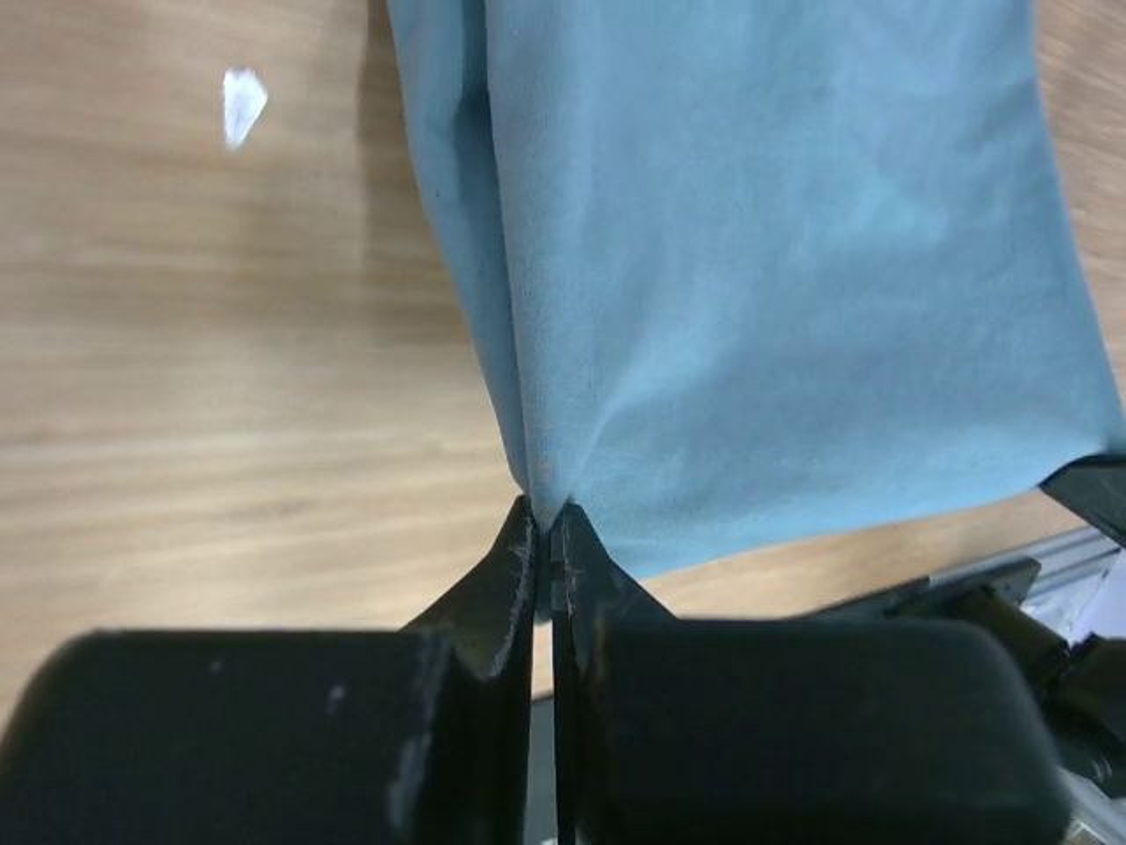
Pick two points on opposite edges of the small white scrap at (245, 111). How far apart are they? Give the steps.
Physical size: about 1.5 cm
Endpoints: (245, 69), (245, 141)
Apparent size = 141 - 69 = 72 px
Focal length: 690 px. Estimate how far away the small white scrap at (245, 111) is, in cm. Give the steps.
Depth = focal length * physical size / apparent size = 690 * 1.5 / 72 = 14.4 cm
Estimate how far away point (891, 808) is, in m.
0.029
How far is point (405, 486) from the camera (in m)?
0.222
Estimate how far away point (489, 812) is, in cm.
5.8
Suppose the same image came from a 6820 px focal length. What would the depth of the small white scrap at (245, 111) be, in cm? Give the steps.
Depth = focal length * physical size / apparent size = 6820 * 1.5 / 72 = 142.1 cm
